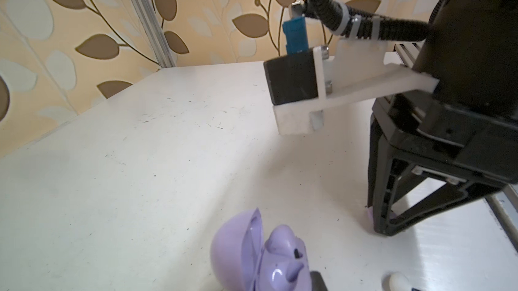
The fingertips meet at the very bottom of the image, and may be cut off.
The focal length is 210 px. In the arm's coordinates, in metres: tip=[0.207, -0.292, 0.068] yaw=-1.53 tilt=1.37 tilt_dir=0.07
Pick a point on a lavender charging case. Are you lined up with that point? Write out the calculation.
Lavender charging case: at (257, 268)
Where the gripper would land if lowered straight down: (284, 282)
Error right in the image ~ -0.009 m
Error up in the image ~ -0.001 m
Image right, in the arm's axes = (cos(yaw), sin(yaw)) = (cos(-1.53), sin(-1.53)) = (0.041, -0.999)
Image up, in the arm's axes = (-sin(yaw), cos(yaw)) = (0.999, 0.041)
Move = error right * image right + error up * image up = -0.009 * (0.041, -0.999) + (-0.001) * (0.999, 0.041) = (-0.001, 0.009) m
Goal = tip + move = (0.207, -0.292) + (-0.001, 0.009) = (0.206, -0.283) m
Distance to move = sqrt((-0.001)**2 + 0.009**2) = 0.009 m
Lined up (within 0.02 m)? 0.009 < 0.02, so yes
